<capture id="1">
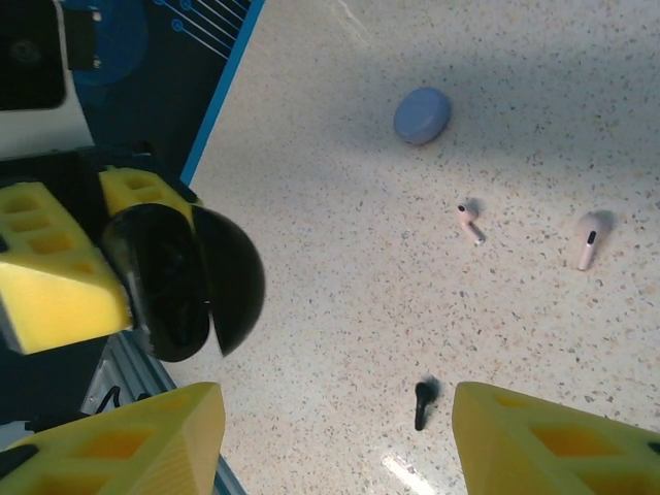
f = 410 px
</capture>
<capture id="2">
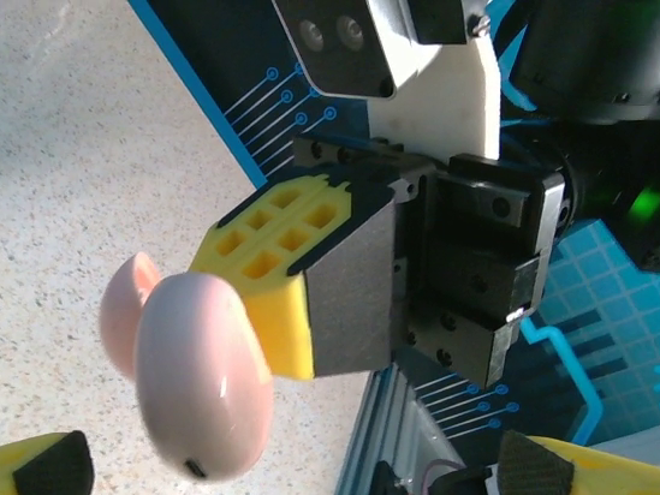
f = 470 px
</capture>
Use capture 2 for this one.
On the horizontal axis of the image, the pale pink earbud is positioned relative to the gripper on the left.
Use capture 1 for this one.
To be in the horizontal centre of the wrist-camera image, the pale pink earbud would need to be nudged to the left.
